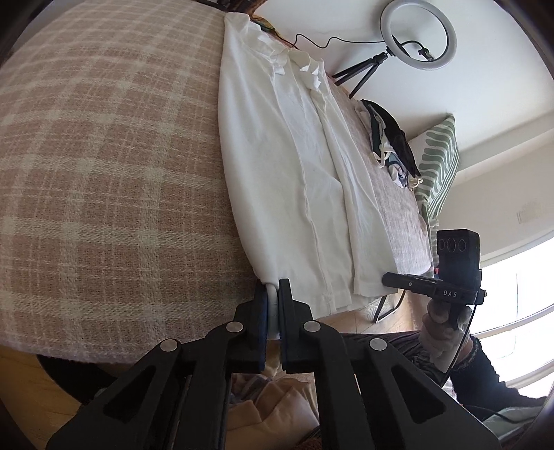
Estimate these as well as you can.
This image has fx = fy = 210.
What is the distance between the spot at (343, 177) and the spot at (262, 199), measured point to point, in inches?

Going straight from the spot at (343, 177) to the spot at (262, 199) covers 5.3 in.

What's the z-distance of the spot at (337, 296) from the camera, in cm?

In this image, the depth of the spot at (337, 296) is roughly 18.0 cm.

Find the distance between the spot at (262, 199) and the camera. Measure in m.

In this image, the depth of the spot at (262, 199) is roughly 0.157 m.

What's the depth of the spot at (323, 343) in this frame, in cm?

The depth of the spot at (323, 343) is 6.9 cm.

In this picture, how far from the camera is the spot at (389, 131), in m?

The spot at (389, 131) lies at roughly 0.434 m from the camera.

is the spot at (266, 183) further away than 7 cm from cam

yep

